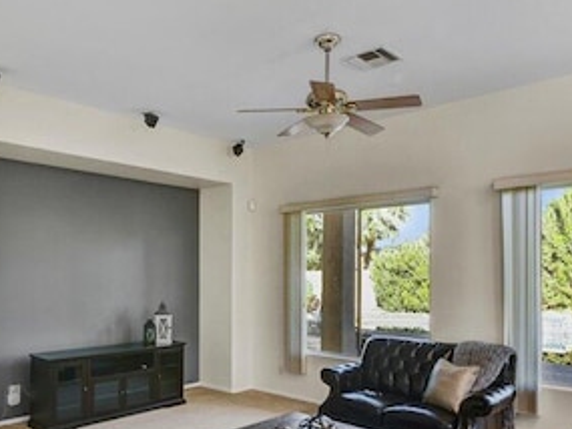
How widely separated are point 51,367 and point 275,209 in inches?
124

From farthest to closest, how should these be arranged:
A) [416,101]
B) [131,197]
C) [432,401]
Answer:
[131,197] > [432,401] > [416,101]

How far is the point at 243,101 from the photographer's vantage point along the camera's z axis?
4.97m

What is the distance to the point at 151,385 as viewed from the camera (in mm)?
5381

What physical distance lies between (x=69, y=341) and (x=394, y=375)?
333 cm

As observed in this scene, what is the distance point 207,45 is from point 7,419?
3.91 meters

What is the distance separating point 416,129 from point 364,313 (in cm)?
197

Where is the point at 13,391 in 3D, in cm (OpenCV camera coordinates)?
(-268, 174, 472)

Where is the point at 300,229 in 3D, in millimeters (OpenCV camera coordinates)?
(127, 210, 6224)

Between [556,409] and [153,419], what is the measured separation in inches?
140

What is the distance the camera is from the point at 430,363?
15.1 ft

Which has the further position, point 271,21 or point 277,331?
point 277,331

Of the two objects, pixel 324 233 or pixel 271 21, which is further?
pixel 324 233

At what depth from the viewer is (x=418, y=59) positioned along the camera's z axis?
4.18 meters

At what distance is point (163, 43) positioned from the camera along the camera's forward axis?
375cm

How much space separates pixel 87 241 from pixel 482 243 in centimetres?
397

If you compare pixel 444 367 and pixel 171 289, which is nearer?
pixel 444 367

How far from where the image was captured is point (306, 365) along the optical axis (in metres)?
6.02

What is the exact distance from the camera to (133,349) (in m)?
5.30

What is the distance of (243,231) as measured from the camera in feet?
21.7

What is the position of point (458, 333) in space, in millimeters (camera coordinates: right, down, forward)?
(1556, 1130, 4974)

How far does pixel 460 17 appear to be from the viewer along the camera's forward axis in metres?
3.57

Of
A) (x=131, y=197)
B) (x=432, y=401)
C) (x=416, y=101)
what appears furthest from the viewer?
(x=131, y=197)
